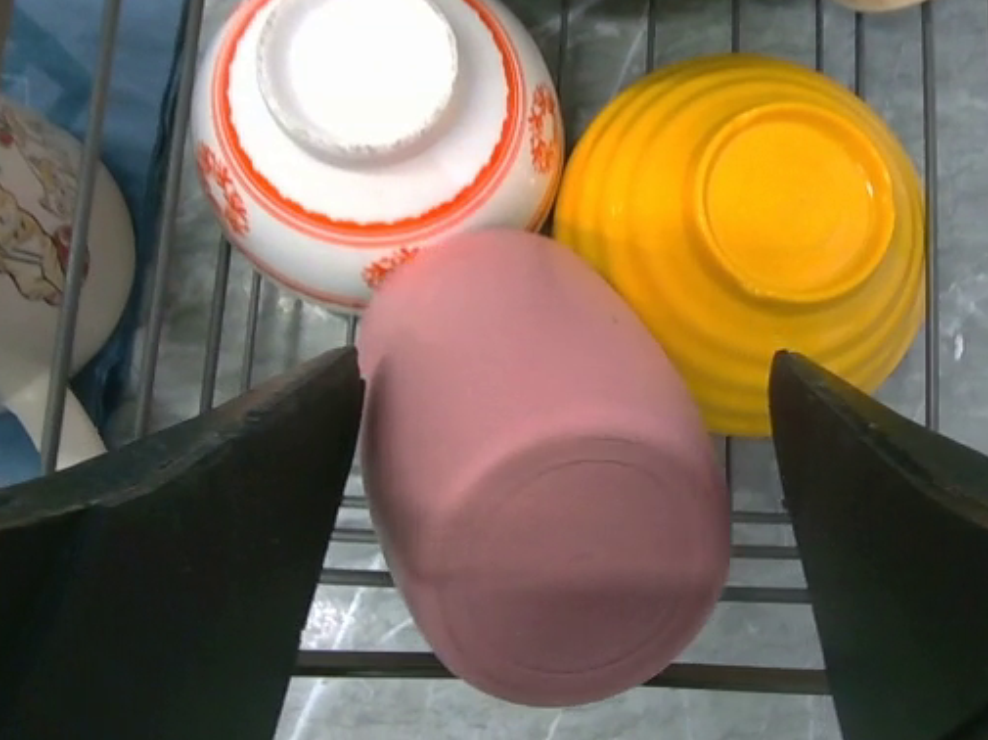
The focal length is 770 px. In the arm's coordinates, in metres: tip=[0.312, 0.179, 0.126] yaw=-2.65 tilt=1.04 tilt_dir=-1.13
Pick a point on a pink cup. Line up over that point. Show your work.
Pink cup: at (548, 504)
Where the gripper would land: (561, 371)
Error right in the picture ≈ -0.002 m
Error up in the picture ≈ -0.021 m
Picture right, in the arm's axes = (cos(yaw), sin(yaw)) = (cos(-2.65), sin(-2.65)) = (-0.882, -0.472)
Picture up, in the arm's axes = (-sin(yaw), cos(yaw)) = (0.472, -0.882)
Move = error right · picture right + error up · picture up = -0.002 · (-0.882, -0.472) + (-0.021) · (0.472, -0.882) = (-0.008, 0.019) m
New position = tip + move = (0.312, 0.179) + (-0.008, 0.019) = (0.304, 0.198) m
Distance to move = √((-0.008)² + 0.019²) = 0.021 m
Already lined up (within 0.02 m)? 0.021 ≥ 0.02, so no
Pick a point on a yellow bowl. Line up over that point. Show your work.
Yellow bowl: at (740, 192)
Where the gripper would land: (561, 371)
Error right in the picture ≈ 0.051 m
Error up in the picture ≈ 0.050 m
Picture right, in the arm's axes = (cos(yaw), sin(yaw)) = (cos(-2.65), sin(-2.65)) = (-0.882, -0.472)
Picture up, in the arm's axes = (-sin(yaw), cos(yaw)) = (0.472, -0.882)
Move = error right · picture right + error up · picture up = 0.051 · (-0.882, -0.472) + 0.050 · (0.472, -0.882) = (-0.021, -0.068) m
New position = tip + move = (0.312, 0.179) + (-0.021, -0.068) = (0.291, 0.111) m
Distance to move = √((-0.021)² + (-0.068)²) = 0.071 m
Already lined up (within 0.02 m)? 0.071 ≥ 0.02, so no
